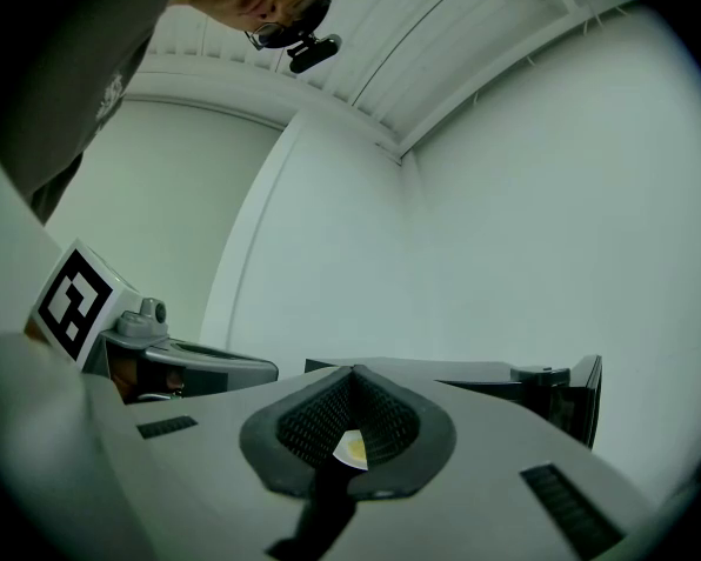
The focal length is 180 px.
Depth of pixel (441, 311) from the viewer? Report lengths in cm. around 89.2 centimeters
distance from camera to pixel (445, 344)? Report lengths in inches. around 32.7 inches
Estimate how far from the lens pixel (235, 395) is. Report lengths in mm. around 63 millimeters
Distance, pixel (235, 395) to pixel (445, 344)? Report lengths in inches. around 38.5 inches
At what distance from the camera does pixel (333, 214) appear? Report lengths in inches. around 36.3 inches
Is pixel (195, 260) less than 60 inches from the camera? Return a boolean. true
